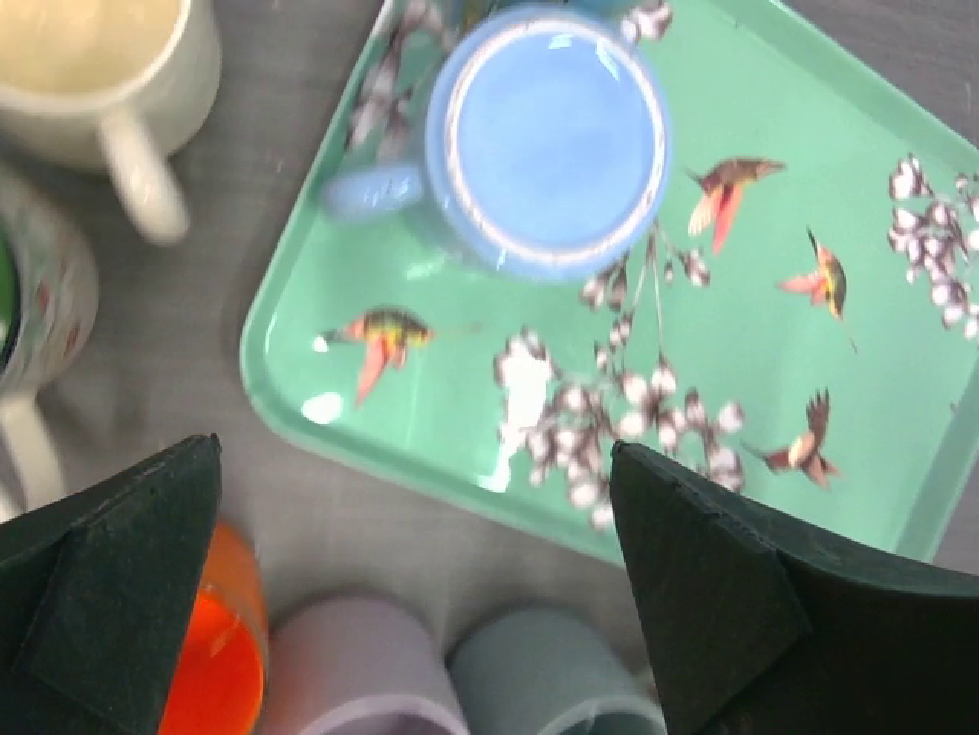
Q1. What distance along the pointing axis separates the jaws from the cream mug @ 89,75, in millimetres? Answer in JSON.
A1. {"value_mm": 134}

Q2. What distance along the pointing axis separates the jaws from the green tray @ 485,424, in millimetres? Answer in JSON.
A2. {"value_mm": 119}

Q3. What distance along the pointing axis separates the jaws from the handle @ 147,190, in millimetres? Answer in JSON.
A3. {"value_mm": 113}

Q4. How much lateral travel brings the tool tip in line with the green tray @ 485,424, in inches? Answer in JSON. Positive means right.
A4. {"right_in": 1.3}

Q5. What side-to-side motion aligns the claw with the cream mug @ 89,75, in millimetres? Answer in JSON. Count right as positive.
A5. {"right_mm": -110}

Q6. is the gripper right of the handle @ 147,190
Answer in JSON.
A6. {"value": true}

